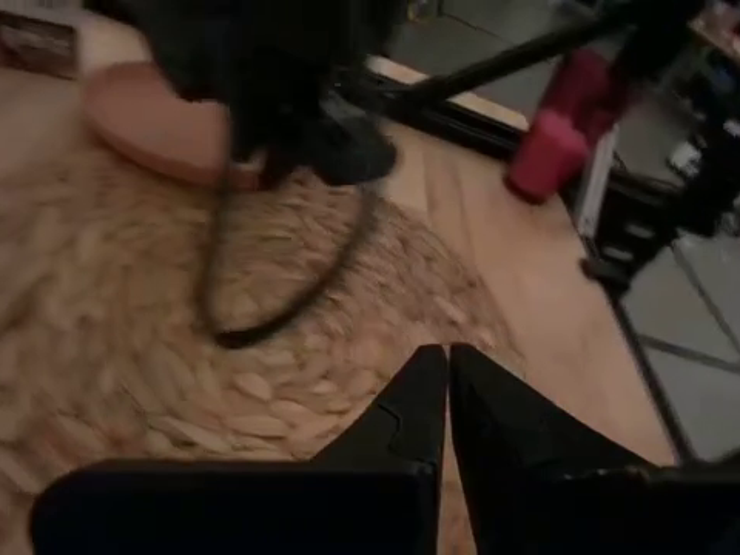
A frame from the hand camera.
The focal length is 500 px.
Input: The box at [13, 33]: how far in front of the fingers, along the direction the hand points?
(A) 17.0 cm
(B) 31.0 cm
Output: (B)
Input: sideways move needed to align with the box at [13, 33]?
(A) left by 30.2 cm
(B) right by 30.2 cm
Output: (A)
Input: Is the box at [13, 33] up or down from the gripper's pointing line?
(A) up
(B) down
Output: (A)
